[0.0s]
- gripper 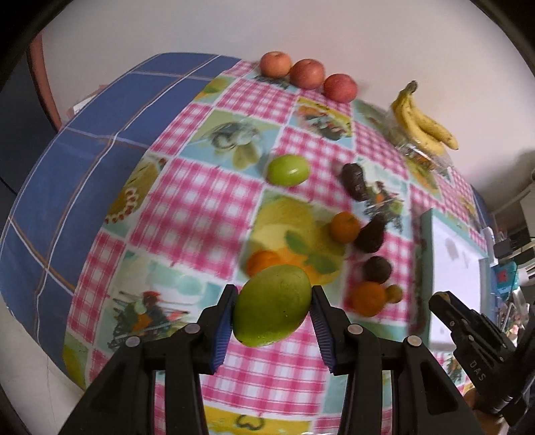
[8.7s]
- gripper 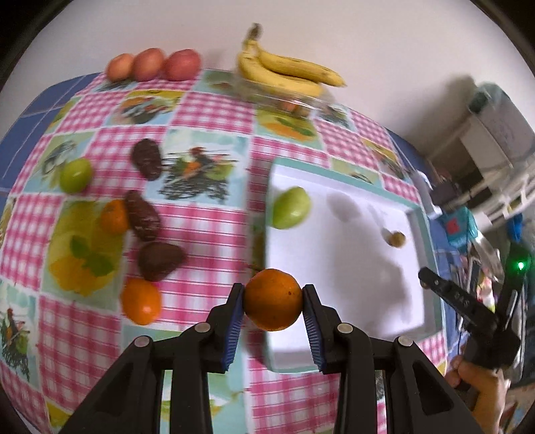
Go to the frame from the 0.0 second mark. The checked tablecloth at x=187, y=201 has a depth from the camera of 213 mm.
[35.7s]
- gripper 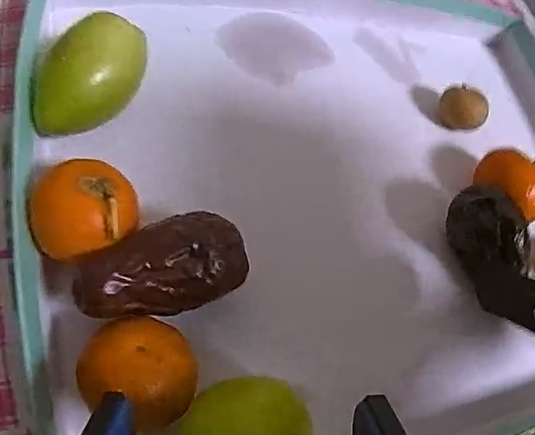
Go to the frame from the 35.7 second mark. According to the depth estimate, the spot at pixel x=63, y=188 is 139 mm from the camera.
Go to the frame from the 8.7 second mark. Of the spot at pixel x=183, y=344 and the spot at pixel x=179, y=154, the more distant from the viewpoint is the spot at pixel x=179, y=154.
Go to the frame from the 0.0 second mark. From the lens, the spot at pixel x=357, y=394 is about 40 mm away.
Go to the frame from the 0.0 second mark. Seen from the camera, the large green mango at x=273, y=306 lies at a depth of 89 mm.
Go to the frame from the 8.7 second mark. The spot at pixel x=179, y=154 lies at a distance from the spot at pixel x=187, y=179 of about 41 mm.
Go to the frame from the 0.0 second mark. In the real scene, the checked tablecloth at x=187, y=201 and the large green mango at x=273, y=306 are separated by 170 mm, point to point.
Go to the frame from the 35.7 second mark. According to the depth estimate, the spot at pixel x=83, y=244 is 139 mm from the camera.
